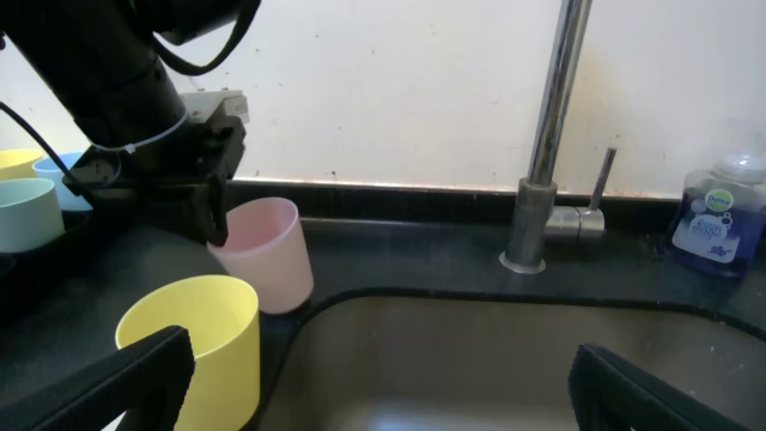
Advance the TCP 0.3 metres along its approach direction: would it remain short of the pink cup at pixel (269, 253)? Yes or no?
No
Does the pink cup at pixel (269, 253) lie on the left-hand or right-hand side of the gripper? Reply in plain English.
Easy: left.
